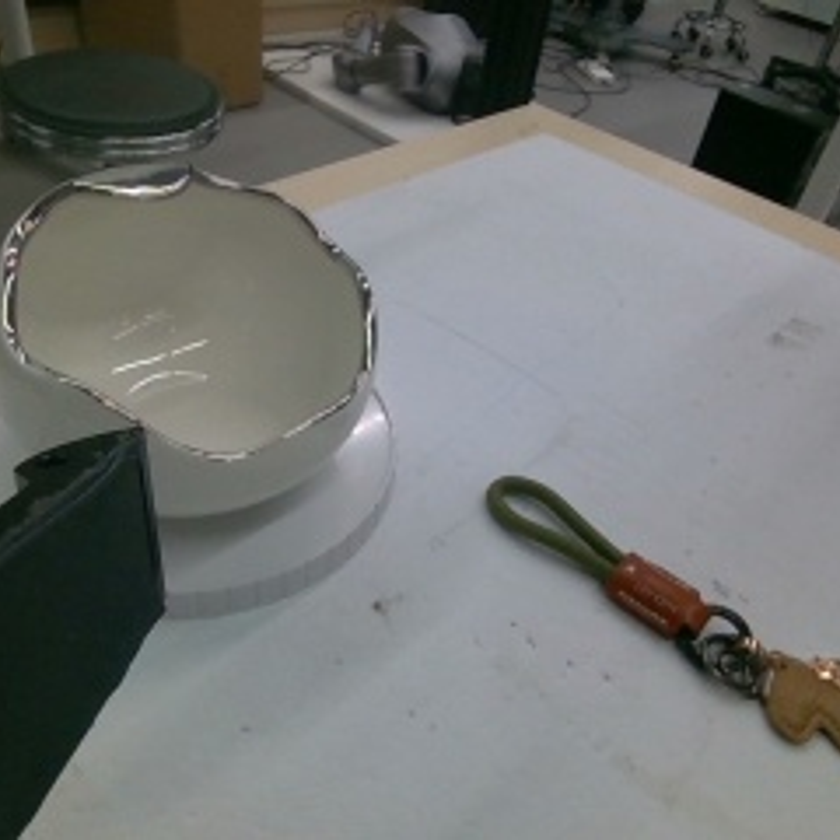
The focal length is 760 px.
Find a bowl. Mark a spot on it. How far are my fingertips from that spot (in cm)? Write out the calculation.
Where the fingertips would meet: pixel (506, 470), depth ≈ 11.4 cm
Bowl: pixel (180, 306), depth ≈ 31.0 cm
Ahead = object depth - fingertip depth = 31.0 - 11.4 = 19.6 cm
Right of the fingertips ≈ -11.6 cm
Down from the fingertips ≈ -5.4 cm
Total distance = √(ahead² + right² + down²) = √(19.6² + (-11.6)² + (-5.4)²) = 23.4 cm
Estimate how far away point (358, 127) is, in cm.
229.5
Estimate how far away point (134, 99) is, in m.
1.125
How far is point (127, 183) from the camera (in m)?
0.265
